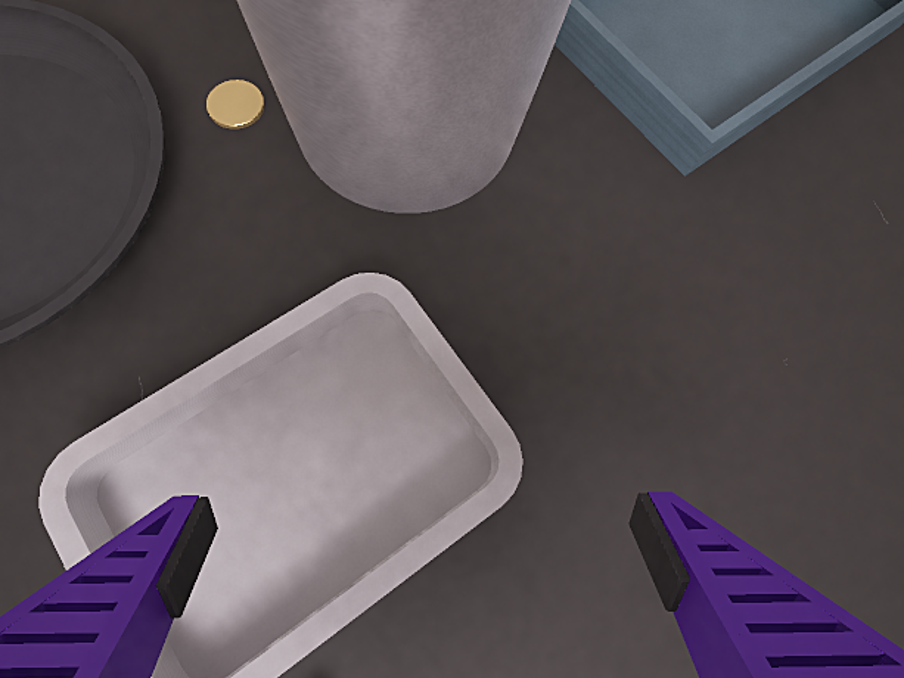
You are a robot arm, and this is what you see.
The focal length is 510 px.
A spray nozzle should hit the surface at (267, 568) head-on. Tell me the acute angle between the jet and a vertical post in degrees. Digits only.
0
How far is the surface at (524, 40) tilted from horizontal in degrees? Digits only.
87
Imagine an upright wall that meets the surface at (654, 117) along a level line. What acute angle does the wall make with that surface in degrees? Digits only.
0
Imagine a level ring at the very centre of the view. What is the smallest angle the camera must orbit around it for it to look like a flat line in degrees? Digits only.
71
